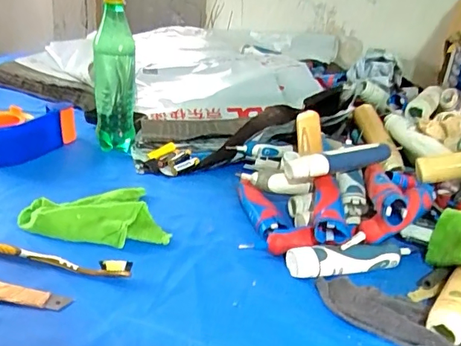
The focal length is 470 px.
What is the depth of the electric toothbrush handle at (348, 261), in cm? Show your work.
Endpoints: (284, 263), (410, 251)
Real span ~ 13.8 cm
Span in the image = sqrt((410 - 284)**2 + (263 - 251)**2) = 127 px
Depth = focal length * real span / span in the image = 470 * 13.8 / 127 = 51.1 cm
